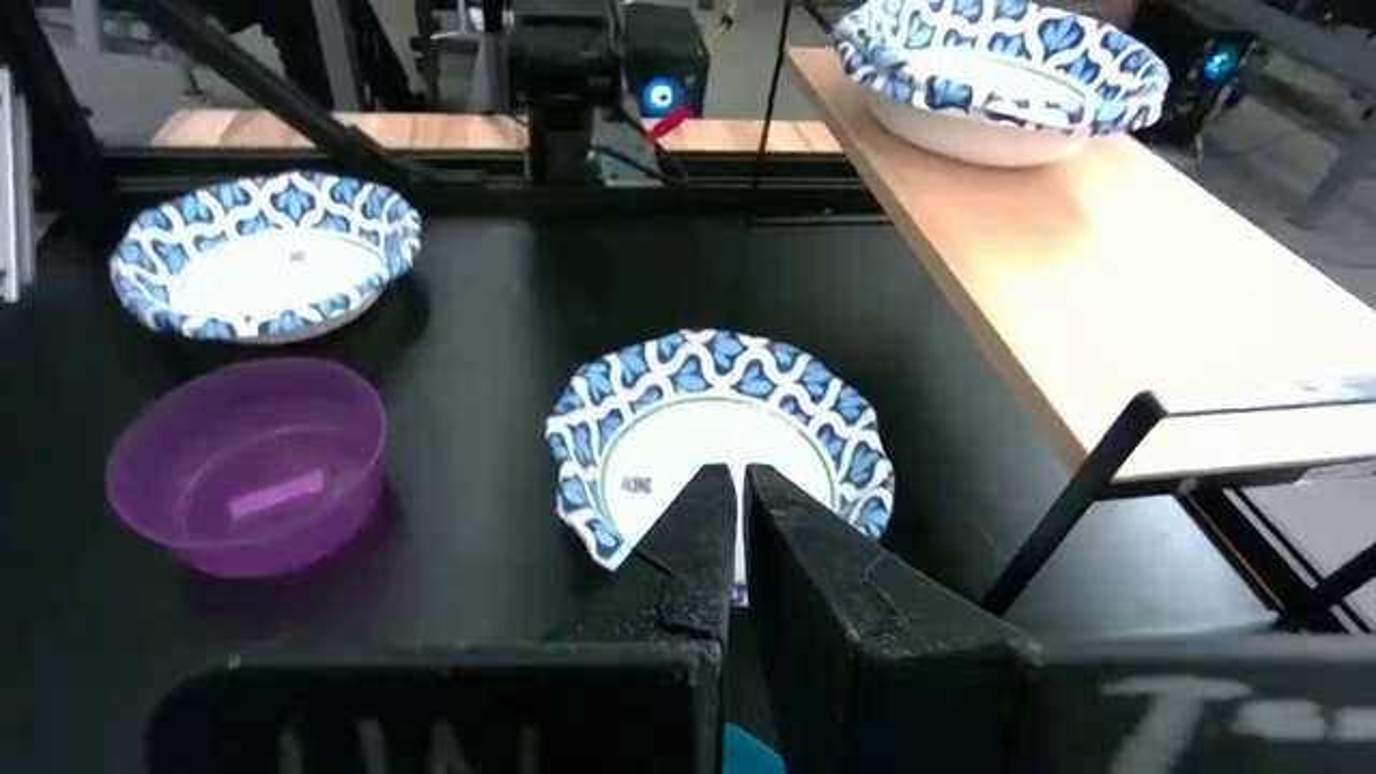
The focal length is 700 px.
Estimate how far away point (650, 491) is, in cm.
38.4
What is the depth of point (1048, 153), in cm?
37.1
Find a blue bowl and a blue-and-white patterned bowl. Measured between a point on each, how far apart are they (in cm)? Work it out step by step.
Blue bowl: at (942, 33), depth ≈ 45.5 cm
Blue-and-white patterned bowl: at (254, 261), depth ≈ 49.9 cm
Offset in the image plane ≈ 49.7 cm
Depth offset = 49.9 - 45.5 = 4.4 cm
Distance = sqrt(offset in the image plane^2 + depth offset^2) = sqrt(49.7^2 + 4.4^2) = 49.9 cm
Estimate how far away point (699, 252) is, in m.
0.567
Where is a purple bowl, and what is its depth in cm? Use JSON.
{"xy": [246, 463], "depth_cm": 37.1}
